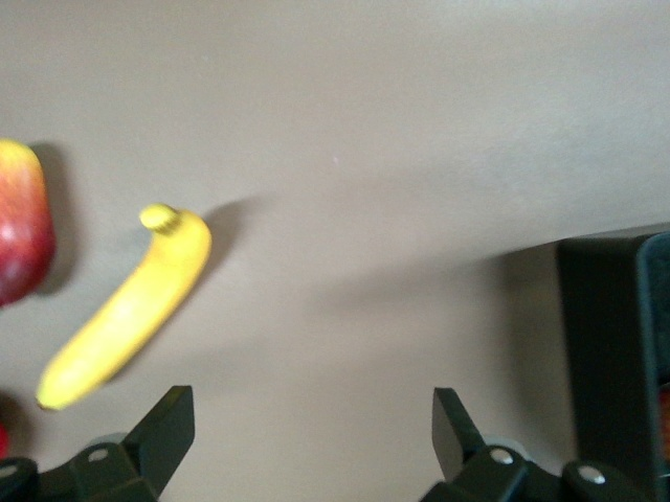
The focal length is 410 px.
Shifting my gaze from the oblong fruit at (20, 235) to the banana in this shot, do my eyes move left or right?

right

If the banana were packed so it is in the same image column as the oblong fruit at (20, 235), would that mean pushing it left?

yes

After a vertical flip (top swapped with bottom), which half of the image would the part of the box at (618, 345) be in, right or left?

right

